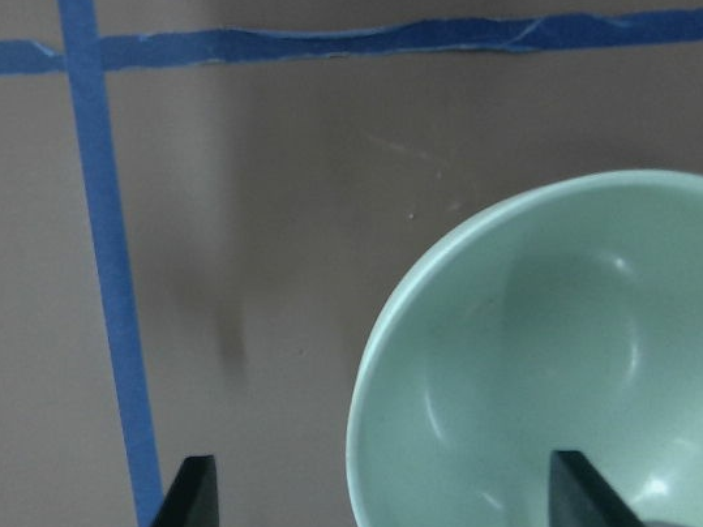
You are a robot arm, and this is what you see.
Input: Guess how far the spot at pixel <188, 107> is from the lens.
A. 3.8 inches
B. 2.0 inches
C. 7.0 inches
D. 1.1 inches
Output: C
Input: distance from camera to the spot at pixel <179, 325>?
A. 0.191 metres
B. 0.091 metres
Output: A
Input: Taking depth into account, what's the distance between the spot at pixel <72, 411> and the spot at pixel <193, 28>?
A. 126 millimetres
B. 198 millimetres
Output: A
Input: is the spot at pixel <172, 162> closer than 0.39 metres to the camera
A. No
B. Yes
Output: B
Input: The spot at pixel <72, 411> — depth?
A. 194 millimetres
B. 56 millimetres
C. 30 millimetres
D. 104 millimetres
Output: A
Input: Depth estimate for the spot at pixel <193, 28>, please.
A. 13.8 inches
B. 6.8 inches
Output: B
